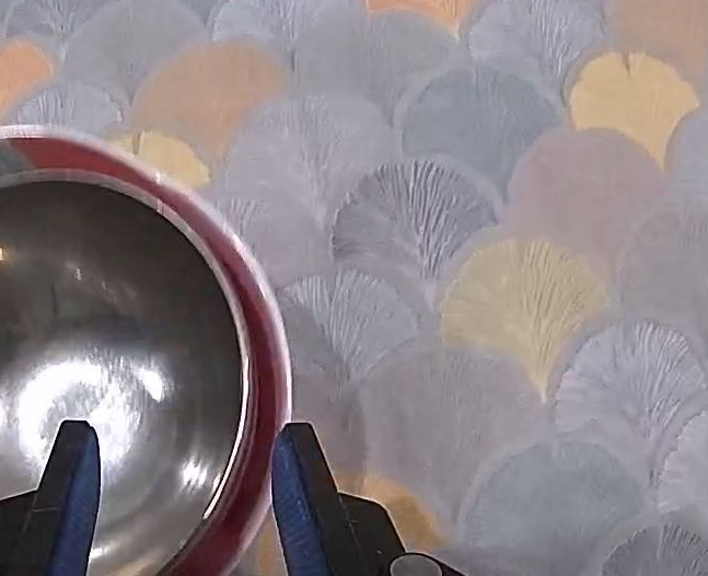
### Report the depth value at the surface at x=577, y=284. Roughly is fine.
The surface at x=577, y=284 sits about 22 centimeters away.

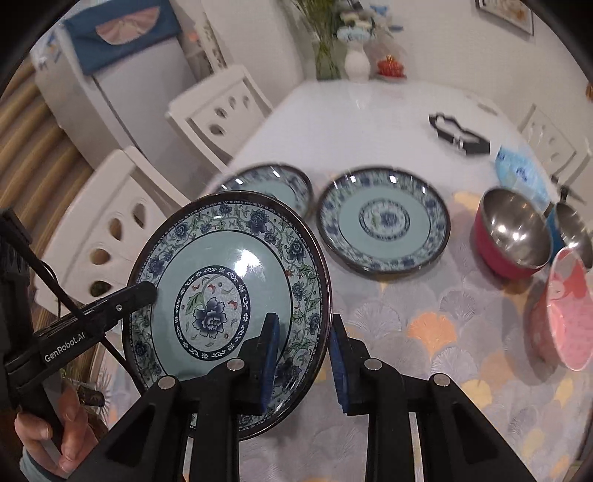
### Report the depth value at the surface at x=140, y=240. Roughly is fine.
The surface at x=140, y=240 sits about 39 centimeters away.

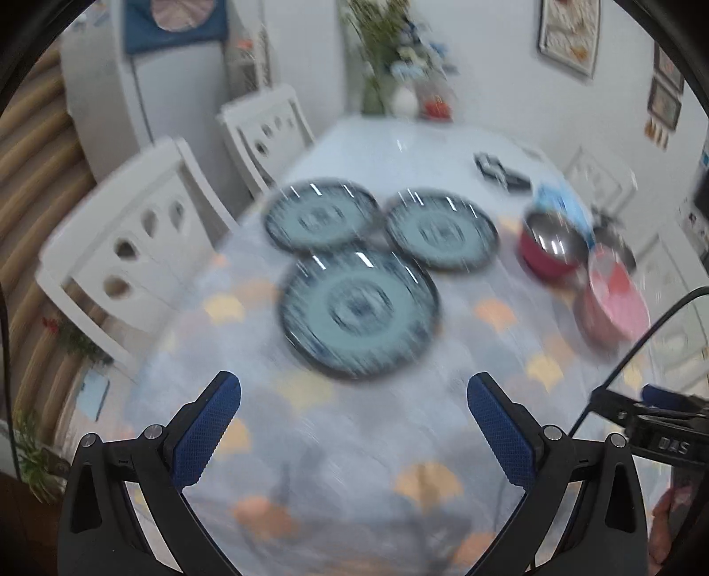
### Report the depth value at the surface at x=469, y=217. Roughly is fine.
The surface at x=469, y=217 sits about 41 centimeters away.

